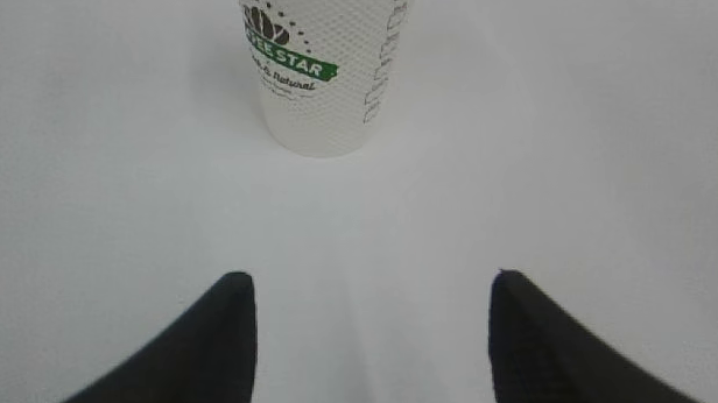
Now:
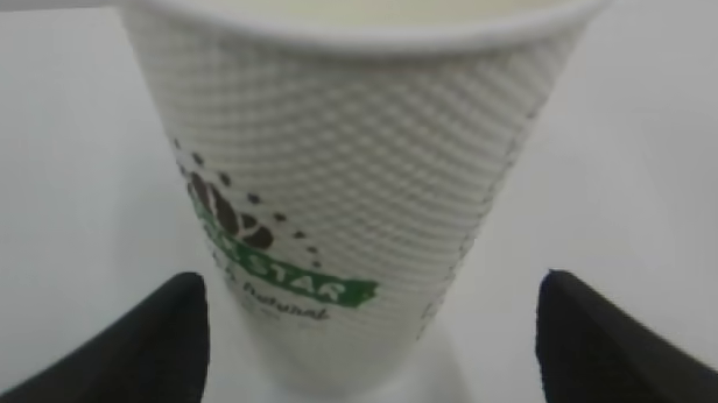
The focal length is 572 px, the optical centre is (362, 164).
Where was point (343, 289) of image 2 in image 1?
[321, 68]
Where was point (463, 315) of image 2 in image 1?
[396, 122]
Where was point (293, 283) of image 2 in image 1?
[297, 66]
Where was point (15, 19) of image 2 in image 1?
out of view
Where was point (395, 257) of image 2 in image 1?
[344, 49]
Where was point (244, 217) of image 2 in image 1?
[276, 26]
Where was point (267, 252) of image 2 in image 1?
[286, 46]
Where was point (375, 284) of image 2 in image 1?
[337, 67]
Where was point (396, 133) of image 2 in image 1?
out of view
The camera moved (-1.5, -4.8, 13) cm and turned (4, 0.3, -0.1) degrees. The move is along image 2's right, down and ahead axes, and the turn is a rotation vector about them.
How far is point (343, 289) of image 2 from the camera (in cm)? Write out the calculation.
In image 1: (321, 68)
Lens distortion: small
Without the rotation = (321, 68) rotated by (-4, -0.3, 0.1) degrees = (319, 109)
Disparity in y = 109 − 289 = -180 px
Pixels from centre = 109 − 164 = -55 px
Depth = (focal length × move down − pixels from centre × move ahead) ÷ disparity = (572 × (-4.8) − (-55) × 13) ÷ (-180) = (-2745.6 − (-715)) ÷ (-180) = -2030.6 ÷ (-180) = 11.3 cm
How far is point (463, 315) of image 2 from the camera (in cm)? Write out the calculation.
In image 1: (396, 122)
Lens distortion: small
Without the rotation = (396, 122) rotated by (-4, -0.3, 0.1) degrees = (393, 162)
Disparity in y = 162 − 315 = -153 px
Pixels from centre = 162 − 164 = -2 px
Depth = (focal length × move down − pixels from centre × move ahead) ÷ disparity = (572 × (-4.8) − (-2) × 13) ÷ (-153) = (-2745.6 − (-26)) ÷ (-153) = -2719.6 ÷ (-153) = 17.8 cm
